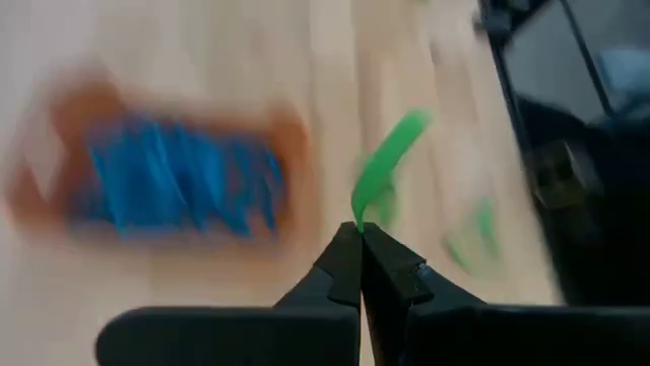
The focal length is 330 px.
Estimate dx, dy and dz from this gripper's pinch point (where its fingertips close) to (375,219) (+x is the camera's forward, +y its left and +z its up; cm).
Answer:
(16.8, -3.0, -0.9)

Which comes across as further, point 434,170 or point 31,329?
point 434,170

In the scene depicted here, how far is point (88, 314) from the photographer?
198mm

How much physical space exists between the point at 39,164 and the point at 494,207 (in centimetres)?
37.2

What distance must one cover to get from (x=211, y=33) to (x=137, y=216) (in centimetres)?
19.1

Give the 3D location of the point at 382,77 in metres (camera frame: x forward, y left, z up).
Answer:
(0.342, -0.057, 0.113)

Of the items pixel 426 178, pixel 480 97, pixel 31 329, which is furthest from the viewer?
pixel 480 97

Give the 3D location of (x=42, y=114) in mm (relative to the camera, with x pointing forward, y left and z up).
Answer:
(235, 206, 52)

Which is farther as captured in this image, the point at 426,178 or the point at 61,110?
the point at 426,178

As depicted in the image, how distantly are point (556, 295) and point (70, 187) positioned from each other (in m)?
0.397

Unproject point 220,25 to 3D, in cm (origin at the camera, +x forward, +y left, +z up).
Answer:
(30.9, 10.1, 15.1)

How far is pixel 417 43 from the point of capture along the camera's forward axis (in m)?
0.379

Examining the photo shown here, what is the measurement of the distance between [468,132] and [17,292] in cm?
38.6

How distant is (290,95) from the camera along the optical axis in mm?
301

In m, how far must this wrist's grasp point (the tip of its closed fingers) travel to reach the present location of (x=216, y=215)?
0.141

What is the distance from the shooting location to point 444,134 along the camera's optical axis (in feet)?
1.101

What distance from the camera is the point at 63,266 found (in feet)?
0.669

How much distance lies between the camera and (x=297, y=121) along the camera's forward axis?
29.3 cm

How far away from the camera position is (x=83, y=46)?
10.36 inches

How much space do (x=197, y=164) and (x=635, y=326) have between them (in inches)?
8.63

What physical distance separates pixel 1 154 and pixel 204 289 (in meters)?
0.163

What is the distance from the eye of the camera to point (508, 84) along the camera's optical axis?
398 mm

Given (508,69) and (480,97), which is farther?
(508,69)

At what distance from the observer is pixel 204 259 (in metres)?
0.228

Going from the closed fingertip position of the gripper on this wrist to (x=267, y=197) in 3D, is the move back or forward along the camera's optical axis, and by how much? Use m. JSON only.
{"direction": "forward", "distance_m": 0.136}

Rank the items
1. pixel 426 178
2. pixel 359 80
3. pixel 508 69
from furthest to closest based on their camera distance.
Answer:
pixel 508 69, pixel 359 80, pixel 426 178

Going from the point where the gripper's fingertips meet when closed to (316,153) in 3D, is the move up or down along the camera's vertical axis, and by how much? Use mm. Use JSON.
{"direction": "up", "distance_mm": 48}
